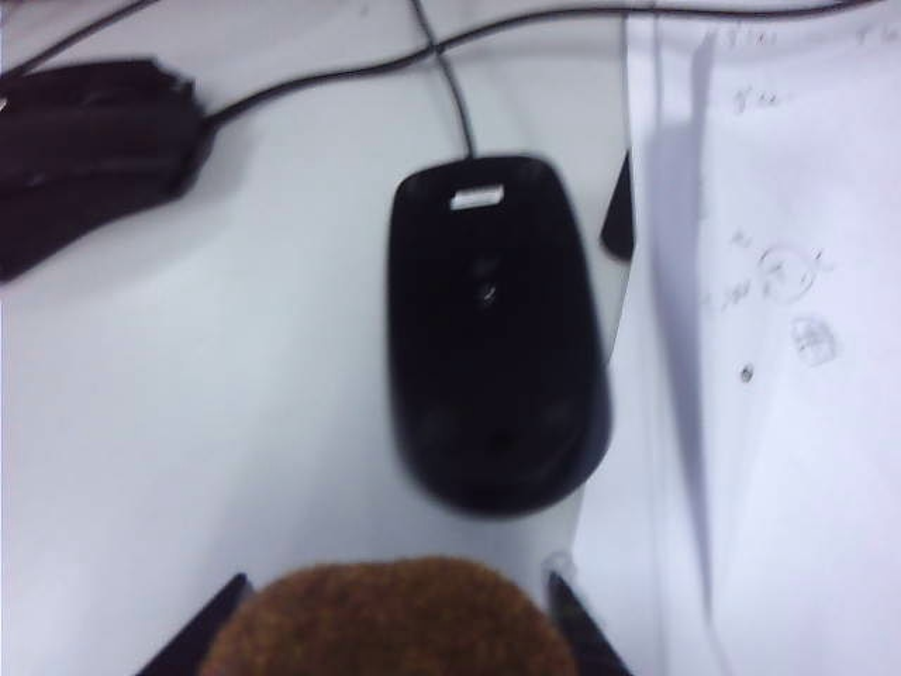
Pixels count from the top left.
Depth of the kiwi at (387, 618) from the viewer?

0.072 metres

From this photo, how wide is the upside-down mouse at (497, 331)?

0.053 metres

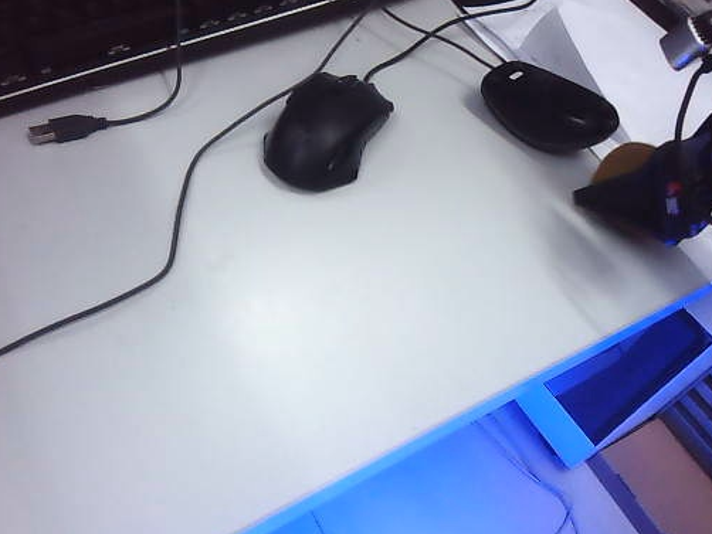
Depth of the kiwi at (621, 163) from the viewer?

0.443 metres

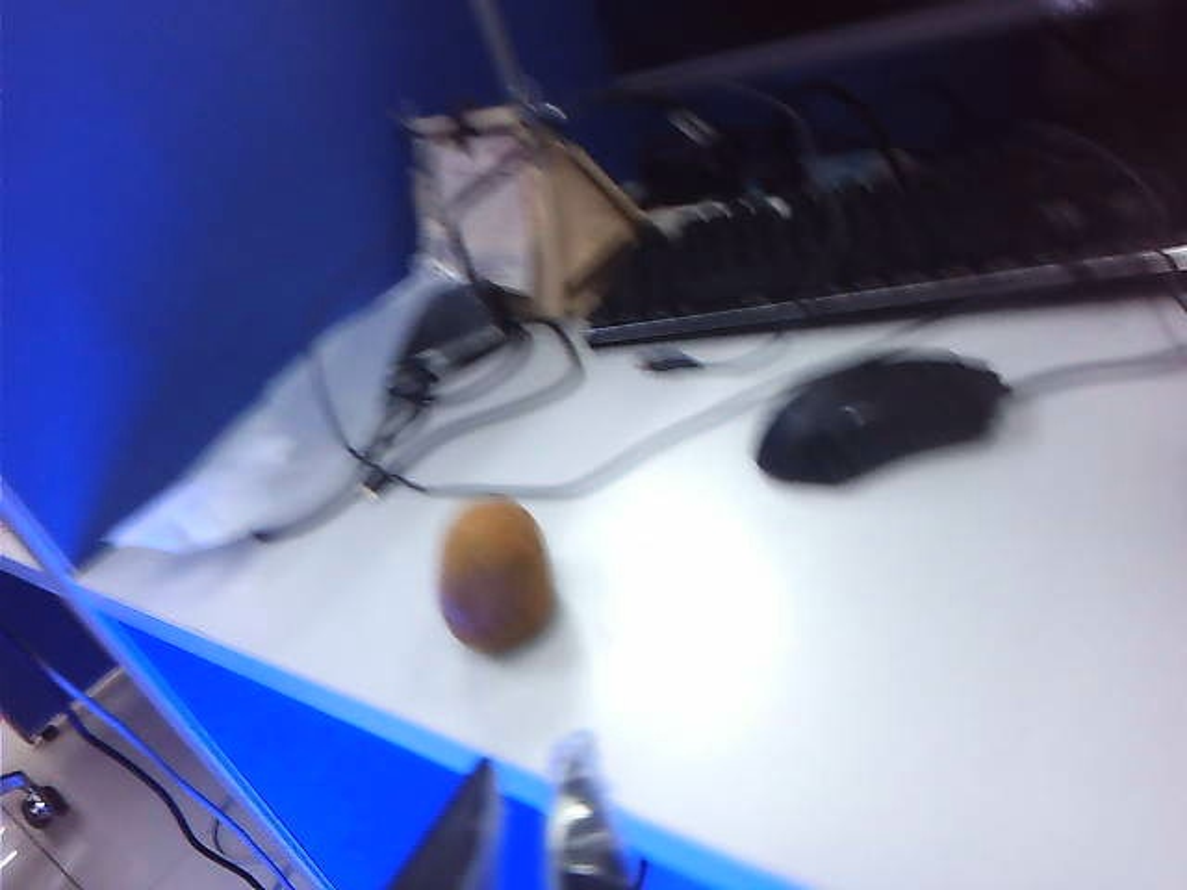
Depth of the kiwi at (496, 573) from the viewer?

0.348 metres

